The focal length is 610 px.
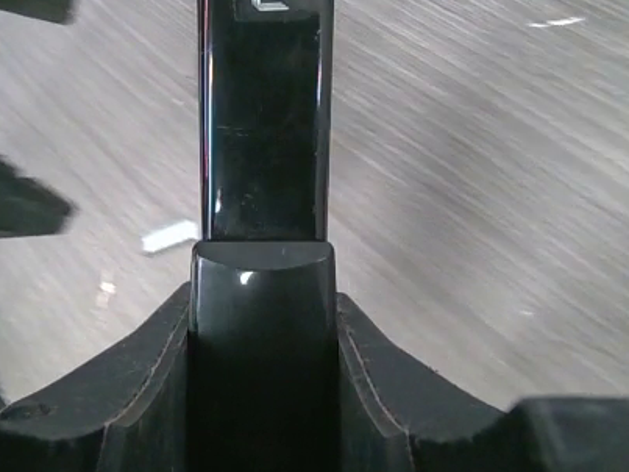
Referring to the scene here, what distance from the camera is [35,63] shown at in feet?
1.445

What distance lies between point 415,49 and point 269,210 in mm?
248

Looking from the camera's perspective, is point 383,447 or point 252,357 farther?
point 252,357

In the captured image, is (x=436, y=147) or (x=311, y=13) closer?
(x=311, y=13)

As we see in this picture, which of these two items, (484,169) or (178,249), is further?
(178,249)

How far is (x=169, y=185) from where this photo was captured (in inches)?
14.65

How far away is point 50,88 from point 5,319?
167 mm

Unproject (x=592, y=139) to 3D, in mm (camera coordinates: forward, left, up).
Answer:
(293, -130, 45)

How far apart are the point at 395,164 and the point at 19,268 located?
0.260 meters

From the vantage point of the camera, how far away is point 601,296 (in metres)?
0.277

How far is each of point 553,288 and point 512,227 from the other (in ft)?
0.110

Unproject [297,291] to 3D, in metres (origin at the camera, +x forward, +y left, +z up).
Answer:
(0.111, 0.003, -0.010)

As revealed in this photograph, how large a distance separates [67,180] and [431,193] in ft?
0.796

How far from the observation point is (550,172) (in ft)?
0.972

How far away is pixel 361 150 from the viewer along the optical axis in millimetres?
333

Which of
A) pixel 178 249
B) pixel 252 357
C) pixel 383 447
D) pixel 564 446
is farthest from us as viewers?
pixel 178 249

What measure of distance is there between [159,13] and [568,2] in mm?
254

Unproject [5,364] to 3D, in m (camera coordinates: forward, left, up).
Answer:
(0.387, 0.202, -0.084)

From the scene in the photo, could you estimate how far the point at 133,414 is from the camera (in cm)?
7.5

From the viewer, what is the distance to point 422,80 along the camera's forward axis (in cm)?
33.0

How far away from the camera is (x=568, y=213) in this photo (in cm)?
29.0

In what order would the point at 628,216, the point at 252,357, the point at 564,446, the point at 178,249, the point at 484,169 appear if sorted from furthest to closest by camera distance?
the point at 178,249
the point at 484,169
the point at 628,216
the point at 252,357
the point at 564,446

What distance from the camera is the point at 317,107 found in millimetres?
114
